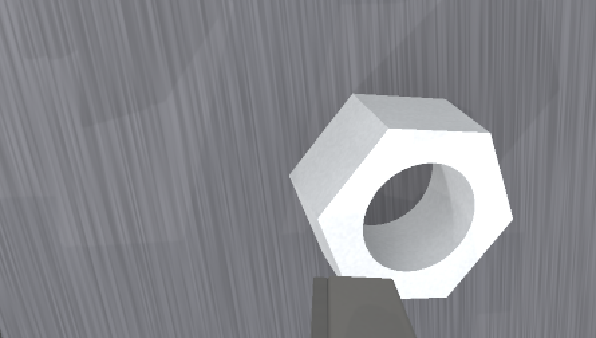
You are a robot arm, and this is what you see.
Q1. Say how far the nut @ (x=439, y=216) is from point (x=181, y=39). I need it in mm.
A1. 57 millimeters

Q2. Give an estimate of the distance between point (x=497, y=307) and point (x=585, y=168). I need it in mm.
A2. 35 millimeters

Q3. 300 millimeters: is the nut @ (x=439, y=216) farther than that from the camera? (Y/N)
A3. N

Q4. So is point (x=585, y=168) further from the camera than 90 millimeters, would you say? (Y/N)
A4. Y

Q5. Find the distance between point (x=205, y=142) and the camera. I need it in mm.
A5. 136 millimeters

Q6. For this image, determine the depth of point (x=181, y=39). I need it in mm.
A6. 127 millimeters

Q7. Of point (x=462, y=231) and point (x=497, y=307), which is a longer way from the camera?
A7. Point (x=497, y=307)

